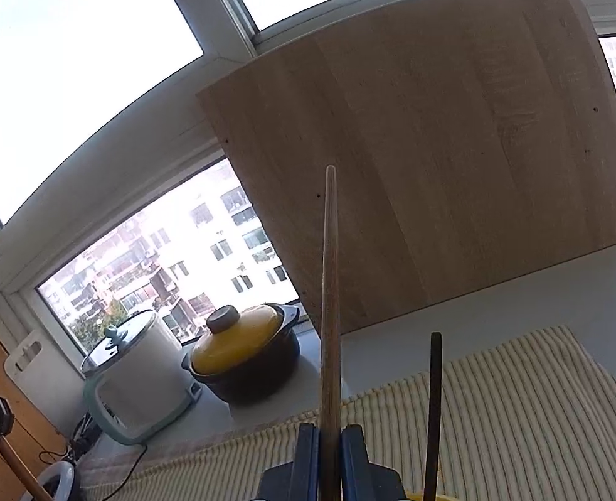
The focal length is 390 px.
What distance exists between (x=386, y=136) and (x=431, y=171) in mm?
73

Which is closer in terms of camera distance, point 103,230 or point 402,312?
point 402,312

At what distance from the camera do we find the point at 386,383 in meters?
0.42

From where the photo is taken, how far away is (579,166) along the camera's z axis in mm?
440

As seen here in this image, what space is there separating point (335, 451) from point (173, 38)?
24.24 inches

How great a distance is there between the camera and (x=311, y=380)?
1.655 ft

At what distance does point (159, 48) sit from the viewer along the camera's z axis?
0.52 m

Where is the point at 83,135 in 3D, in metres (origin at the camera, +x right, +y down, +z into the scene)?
(-0.394, -0.225, 0.585)

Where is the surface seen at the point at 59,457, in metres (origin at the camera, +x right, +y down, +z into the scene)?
(-0.548, 0.411, 0.613)

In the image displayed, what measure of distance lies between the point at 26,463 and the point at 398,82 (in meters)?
0.93

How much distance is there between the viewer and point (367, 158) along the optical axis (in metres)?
0.49

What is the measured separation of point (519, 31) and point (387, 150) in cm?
26.0

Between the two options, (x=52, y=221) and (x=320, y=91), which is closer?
(x=320, y=91)

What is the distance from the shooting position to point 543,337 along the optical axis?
36.0cm

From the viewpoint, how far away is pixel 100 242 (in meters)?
0.70

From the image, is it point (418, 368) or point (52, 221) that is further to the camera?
point (52, 221)

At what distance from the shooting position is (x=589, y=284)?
16.26 inches
